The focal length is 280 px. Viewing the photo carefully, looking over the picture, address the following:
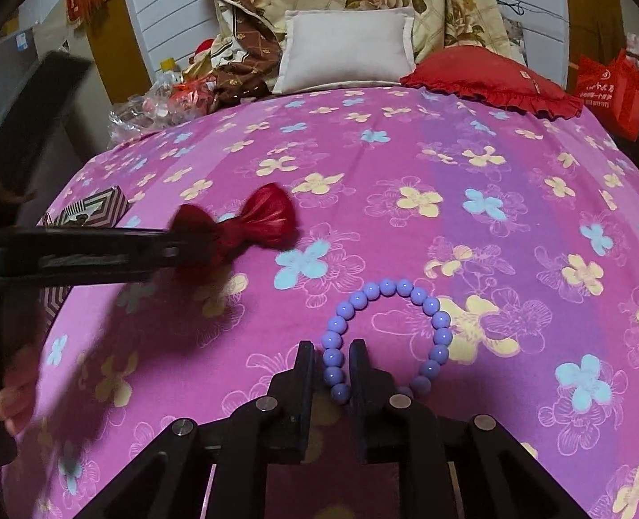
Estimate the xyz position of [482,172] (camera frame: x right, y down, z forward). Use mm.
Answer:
(152, -85, 217)

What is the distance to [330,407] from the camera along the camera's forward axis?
0.111 m

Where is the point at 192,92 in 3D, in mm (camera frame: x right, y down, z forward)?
(-421, -564, 721)

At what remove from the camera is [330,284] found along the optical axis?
159 millimetres

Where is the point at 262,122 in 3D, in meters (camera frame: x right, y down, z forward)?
(-0.097, -0.234, 0.419)

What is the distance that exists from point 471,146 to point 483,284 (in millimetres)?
198

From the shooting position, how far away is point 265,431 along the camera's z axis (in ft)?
0.217

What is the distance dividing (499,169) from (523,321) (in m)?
0.170

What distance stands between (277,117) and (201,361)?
0.410 metres

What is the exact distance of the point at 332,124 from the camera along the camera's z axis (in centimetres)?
34.3

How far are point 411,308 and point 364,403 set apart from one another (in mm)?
73

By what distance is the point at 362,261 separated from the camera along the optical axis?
168mm

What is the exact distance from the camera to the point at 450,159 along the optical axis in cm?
23.9

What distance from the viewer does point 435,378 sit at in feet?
0.362

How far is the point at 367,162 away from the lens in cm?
25.2

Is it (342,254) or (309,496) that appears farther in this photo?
(342,254)

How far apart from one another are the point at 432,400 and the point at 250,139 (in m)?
0.387

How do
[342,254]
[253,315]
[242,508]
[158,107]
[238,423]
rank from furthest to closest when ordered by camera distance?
[158,107] > [342,254] > [253,315] > [238,423] > [242,508]

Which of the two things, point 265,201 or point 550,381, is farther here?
point 265,201

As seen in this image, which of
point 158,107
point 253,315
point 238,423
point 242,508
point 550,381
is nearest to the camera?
point 242,508

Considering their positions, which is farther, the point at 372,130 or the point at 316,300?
the point at 372,130

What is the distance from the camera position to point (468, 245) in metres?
0.160

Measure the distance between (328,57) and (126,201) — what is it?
65.8cm
